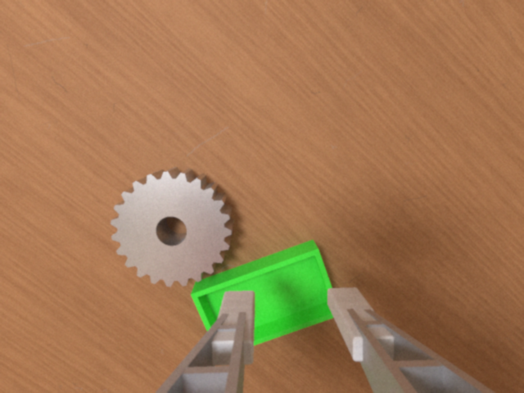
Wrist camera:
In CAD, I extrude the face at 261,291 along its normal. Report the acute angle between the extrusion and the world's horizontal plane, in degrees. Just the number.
90
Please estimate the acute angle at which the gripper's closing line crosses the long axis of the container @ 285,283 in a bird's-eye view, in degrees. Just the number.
19
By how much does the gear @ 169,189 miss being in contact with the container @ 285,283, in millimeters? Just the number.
7
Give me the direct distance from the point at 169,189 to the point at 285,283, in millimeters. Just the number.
84
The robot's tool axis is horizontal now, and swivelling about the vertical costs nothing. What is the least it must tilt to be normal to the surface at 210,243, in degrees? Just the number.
90
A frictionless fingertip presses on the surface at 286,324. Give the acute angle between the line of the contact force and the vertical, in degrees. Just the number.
89
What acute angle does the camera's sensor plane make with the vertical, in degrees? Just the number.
79
